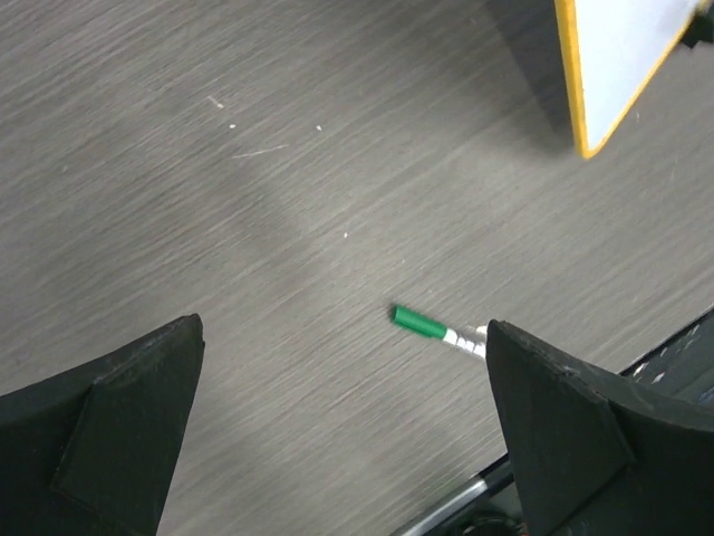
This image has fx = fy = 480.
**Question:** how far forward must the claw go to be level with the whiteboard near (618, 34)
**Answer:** 18.9 centimeters

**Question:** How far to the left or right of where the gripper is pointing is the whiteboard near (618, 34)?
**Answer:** 15.1 centimeters right

